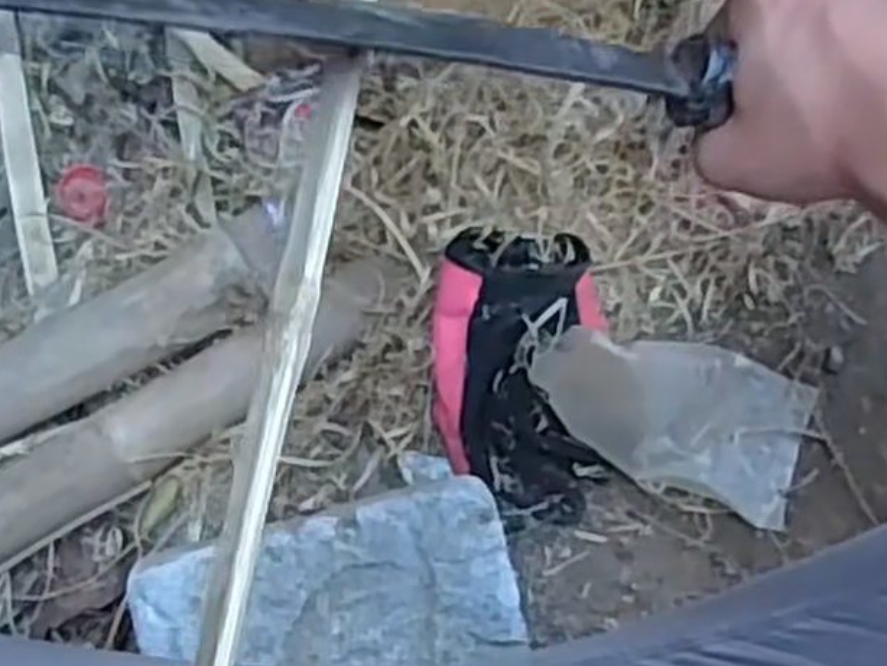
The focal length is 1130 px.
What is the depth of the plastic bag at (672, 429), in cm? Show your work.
Edges: (529, 368), (798, 460)
Actual size ~ 16.6 cm
Apparent size = sqrt((798 - 529)**2 + (460 - 368)**2) = 284 px
Depth = focal length * actual size / apparent size = 1130 * 16.6 / 284 = 66.0 cm
